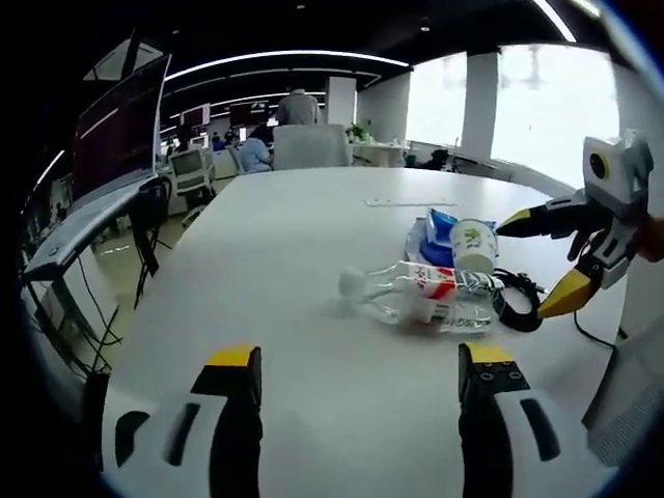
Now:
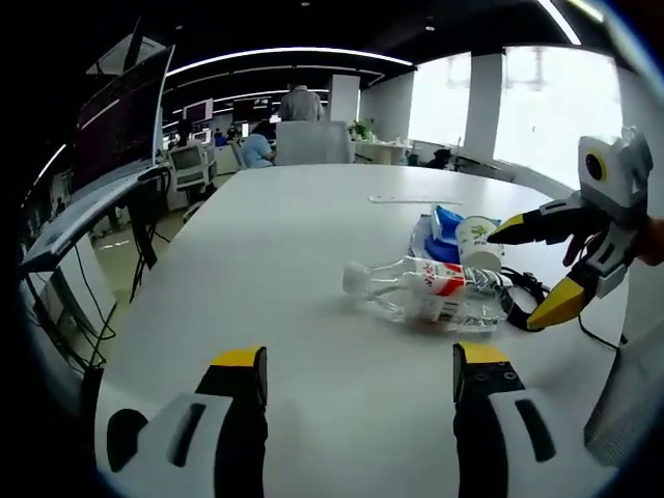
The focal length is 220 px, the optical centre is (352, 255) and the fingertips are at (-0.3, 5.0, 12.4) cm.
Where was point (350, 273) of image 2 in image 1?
[346, 277]
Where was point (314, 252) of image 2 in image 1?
[312, 257]
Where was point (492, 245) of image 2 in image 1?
[485, 247]
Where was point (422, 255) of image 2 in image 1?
[417, 259]
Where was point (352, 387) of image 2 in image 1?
[349, 387]
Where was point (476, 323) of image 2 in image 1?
[469, 324]
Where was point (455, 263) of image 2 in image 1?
[449, 266]
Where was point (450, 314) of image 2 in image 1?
[443, 316]
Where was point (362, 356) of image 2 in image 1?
[358, 357]
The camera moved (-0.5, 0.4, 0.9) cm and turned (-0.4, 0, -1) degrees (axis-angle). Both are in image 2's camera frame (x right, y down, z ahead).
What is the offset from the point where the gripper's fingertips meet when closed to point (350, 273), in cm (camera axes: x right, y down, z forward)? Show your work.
Match in image 1: (346, 277)
Lens distortion: small
Without the rotation = (346, 277) rotated by (0.4, 0, 1) degrees = (346, 275)
Shift in x = 346 − 350 = -4 px, too small to triangulate
Depth by eye ≈ 21.0 cm
Right of the camera = (x − centre x) × depth / focal length = (350 − 352) × 21.0 / 220 = -0.2 cm
Down from the camera = (y − centre y) × depth / focal length = (273 − 255) × 21.0 / 220 = 1.7 cm
From the fingertips = (right, down, depth) − fingertips = (-0.2, 1.7, 21.0) − (-0.3, 5.0, 12.4) = (0.1, -3.3, 8.6) cm
If I closed now, would that point be between the fingertips? no
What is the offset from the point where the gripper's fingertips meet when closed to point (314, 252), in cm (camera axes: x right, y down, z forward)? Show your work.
Match in image 1: (312, 257)
Lens distortion: small
Without the rotation = (312, 257) rotated by (0.4, 0, 1) degrees = (312, 255)
Shift in y = 255 − 252 = 3 px, too small to triangulate
Depth by eye ≈ 31.1 cm
Right of the camera = (x − centre x) × depth / focal length = (314 − 352) × 31.1 / 220 = -5.4 cm
Down from the camera = (y − centre y) × depth / focal length = (252 − 255) × 31.1 / 220 = -0.4 cm
From the fingertips = (right, down, depth) − fingertips = (-5.4, -0.4, 31.1) − (-0.3, 5.0, 12.4) = (-5.1, -5.4, 18.7) cm
If I closed now, would that point be between the fingertips? no
